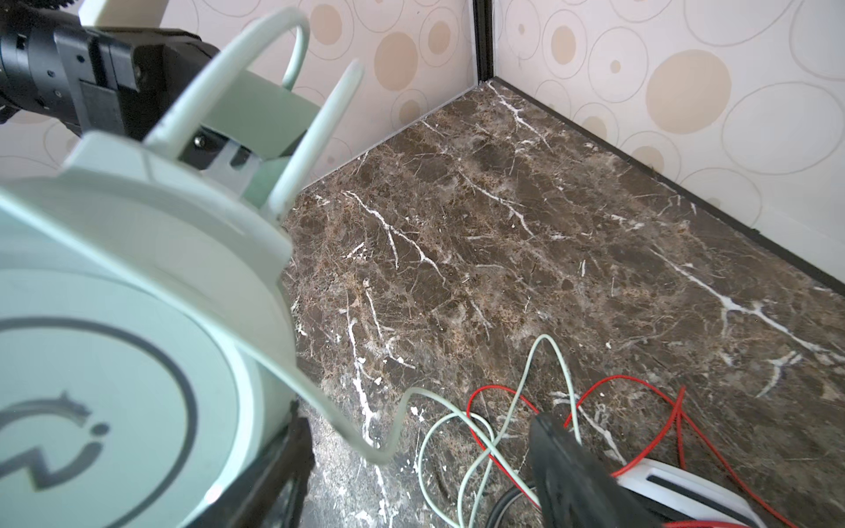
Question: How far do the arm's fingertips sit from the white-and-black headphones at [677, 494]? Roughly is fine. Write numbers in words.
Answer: Twenty-six centimetres.

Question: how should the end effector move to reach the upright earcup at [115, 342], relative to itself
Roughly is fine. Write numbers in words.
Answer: Left six centimetres; up five centimetres; back one centimetre.

